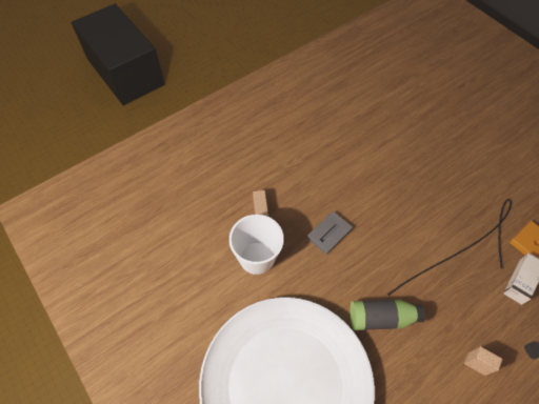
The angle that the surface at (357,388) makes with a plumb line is 60 deg.
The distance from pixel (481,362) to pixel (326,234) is 12.8 inches.
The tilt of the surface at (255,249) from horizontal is 1 deg.
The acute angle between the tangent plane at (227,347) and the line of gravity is 61 deg.
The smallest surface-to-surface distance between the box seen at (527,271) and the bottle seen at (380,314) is 6.3 inches.
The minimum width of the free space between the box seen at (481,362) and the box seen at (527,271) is 5.1 inches.
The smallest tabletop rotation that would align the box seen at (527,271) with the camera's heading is 36 deg.
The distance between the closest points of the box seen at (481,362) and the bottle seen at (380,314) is 3.4 inches.
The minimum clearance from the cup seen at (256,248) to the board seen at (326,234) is 2.6 inches.
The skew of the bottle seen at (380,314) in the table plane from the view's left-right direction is 2 deg.
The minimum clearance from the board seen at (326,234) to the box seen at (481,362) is 11.1 inches.
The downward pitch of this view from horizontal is 60 deg.
